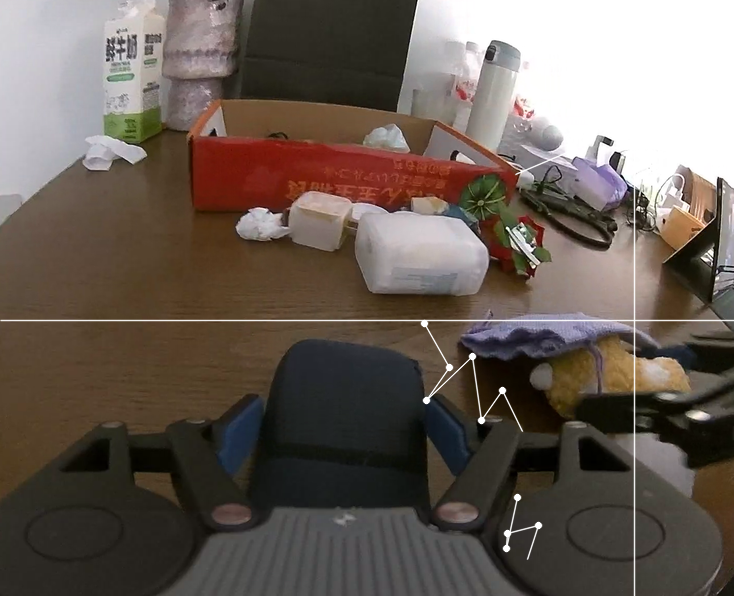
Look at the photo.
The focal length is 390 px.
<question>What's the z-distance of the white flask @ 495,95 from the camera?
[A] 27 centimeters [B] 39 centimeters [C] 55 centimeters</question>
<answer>[C]</answer>
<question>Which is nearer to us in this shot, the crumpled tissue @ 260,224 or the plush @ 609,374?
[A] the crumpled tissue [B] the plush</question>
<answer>[B]</answer>
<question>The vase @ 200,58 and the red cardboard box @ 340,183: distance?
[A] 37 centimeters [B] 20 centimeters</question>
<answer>[A]</answer>
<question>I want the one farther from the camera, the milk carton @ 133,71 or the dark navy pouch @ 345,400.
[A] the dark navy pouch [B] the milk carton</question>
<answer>[B]</answer>
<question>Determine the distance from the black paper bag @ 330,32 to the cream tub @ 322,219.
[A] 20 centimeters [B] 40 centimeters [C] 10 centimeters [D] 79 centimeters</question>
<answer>[B]</answer>
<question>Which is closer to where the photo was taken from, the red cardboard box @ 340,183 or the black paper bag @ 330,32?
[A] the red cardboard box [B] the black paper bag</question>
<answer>[A]</answer>
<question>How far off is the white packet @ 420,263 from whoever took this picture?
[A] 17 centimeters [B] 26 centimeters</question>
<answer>[B]</answer>
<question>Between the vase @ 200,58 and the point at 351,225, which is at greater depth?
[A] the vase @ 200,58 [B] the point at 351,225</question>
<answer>[A]</answer>
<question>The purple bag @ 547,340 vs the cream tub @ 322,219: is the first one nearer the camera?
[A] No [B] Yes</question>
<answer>[B]</answer>
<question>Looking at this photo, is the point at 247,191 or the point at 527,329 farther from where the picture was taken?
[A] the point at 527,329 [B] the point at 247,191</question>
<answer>[B]</answer>
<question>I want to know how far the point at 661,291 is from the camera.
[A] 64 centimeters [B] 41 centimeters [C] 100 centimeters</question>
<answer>[B]</answer>
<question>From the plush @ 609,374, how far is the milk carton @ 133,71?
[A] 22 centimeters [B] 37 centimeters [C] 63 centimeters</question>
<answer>[C]</answer>
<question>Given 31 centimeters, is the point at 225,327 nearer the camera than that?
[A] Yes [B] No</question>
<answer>[A]</answer>
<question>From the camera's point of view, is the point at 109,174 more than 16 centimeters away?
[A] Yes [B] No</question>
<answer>[A]</answer>
